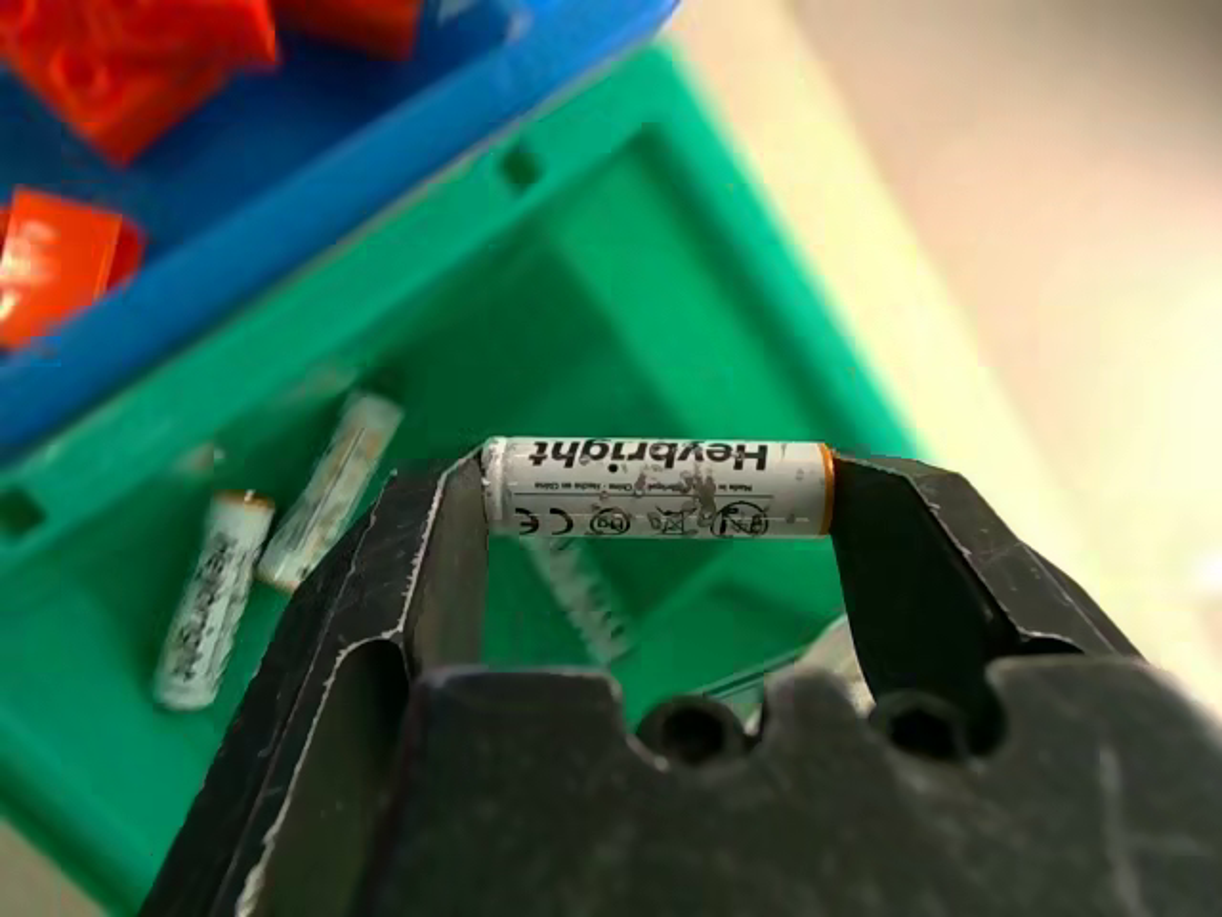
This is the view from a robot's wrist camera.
Q1. Would pulling the orange block at (65,253) toward the silvery-grey battery at (548,488) mean dragging it to the left in the image?
A1. no

Q2. In the camera's view, should the gripper head left or right to get from the orange block at (65,253) to the silvery-grey battery at (548,488)?
A2. right

